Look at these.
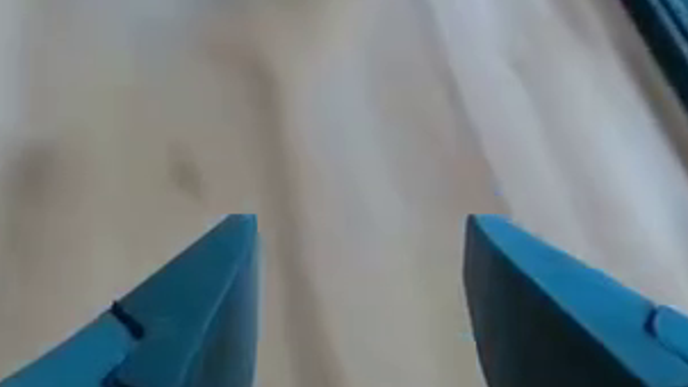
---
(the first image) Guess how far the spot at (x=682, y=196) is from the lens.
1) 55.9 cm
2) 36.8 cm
2
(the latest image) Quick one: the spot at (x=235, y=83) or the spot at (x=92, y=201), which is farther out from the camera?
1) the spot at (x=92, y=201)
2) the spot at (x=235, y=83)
2
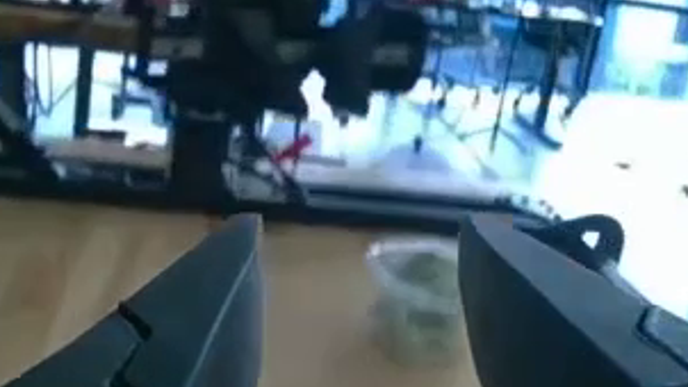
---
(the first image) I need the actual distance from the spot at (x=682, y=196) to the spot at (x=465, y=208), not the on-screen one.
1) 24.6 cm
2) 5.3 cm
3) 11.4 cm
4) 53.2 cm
3
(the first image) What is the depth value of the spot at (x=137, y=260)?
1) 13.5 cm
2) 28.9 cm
2
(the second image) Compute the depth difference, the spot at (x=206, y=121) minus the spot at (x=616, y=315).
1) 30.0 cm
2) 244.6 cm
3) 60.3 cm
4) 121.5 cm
3
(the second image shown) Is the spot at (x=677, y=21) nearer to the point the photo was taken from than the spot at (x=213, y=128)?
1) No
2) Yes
1
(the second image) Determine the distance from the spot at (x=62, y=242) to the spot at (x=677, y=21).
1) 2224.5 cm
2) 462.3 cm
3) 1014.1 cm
2
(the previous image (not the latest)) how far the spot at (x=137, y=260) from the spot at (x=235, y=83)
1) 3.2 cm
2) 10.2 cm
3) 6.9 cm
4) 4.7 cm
2
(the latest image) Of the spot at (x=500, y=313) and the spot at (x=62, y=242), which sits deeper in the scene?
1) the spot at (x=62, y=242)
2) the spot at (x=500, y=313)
1
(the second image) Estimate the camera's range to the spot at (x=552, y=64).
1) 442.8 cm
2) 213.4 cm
1
